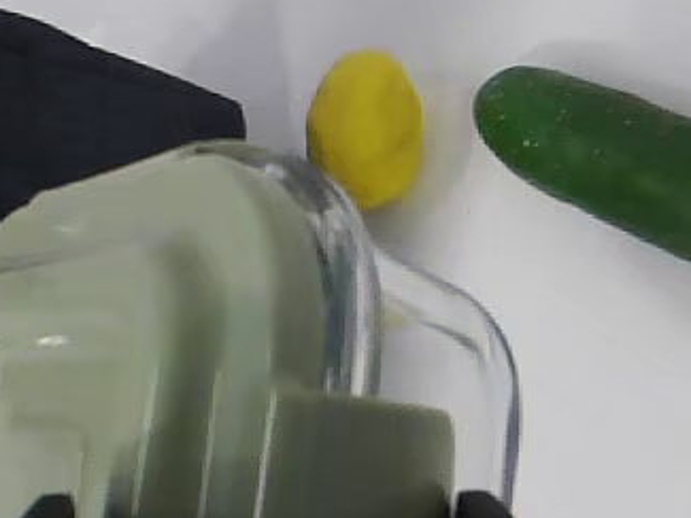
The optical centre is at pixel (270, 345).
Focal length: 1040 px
<question>I need the 3D location of the lemon in the camera's coordinate frame (x right, y down, z forward). What is it in cm?</question>
<answer>(3.9, -9.7, 42.5)</answer>
